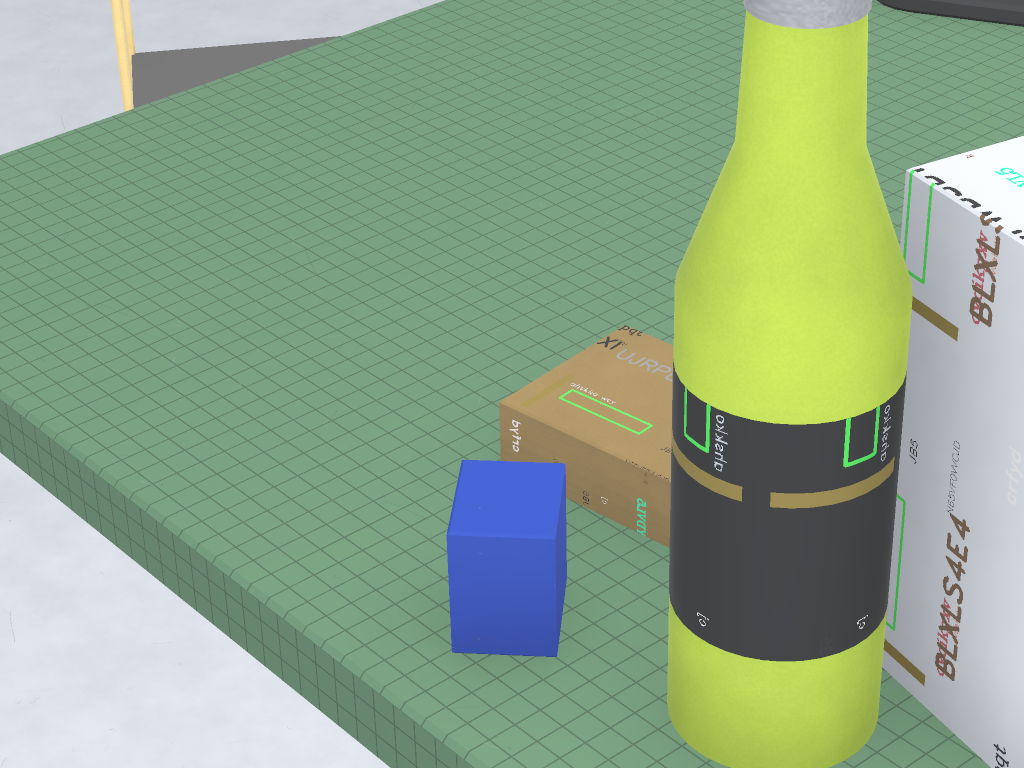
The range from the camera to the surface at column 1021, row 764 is six hundred eleven millimetres.
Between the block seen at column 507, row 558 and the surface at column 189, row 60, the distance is one thousand five hundred seventy-six millimetres.
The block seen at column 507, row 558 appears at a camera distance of six hundred fifty-three millimetres.
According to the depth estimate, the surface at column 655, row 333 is eight hundred twenty-eight millimetres from the camera.
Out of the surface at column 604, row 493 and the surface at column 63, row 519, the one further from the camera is the surface at column 63, row 519.
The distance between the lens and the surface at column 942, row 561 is six hundred nineteen millimetres.
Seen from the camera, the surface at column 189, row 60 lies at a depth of two thousand one hundred fifty-seven millimetres.
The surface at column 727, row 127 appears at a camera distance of nine hundred seventy-one millimetres.
